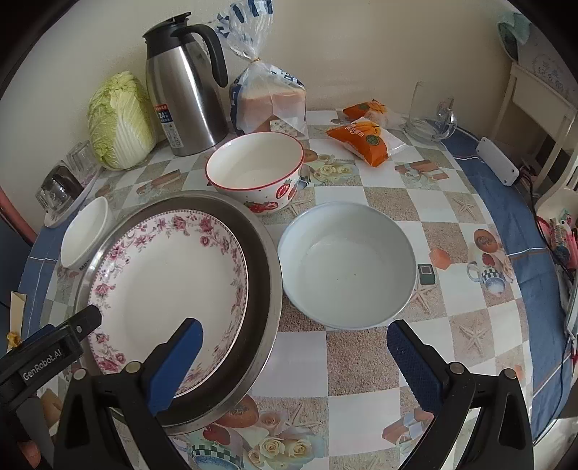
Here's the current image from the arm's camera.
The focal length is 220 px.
Is the separation between the spot at pixel <373, 421> and the camera under 0.088 m?
(a) No (b) Yes

a

Under 0.3 m from the camera, the steel basin at <269, 289>?
(a) Yes (b) No

a

Answer this for the image: the spot at pixel <202, 158> closer to the camera than the spot at pixel <310, 444>?
(a) Yes (b) No

b

Please give distance of the steel basin at <269, 289> from the spot at pixel <434, 183>.
(a) 0.59 m (b) 0.30 m

b

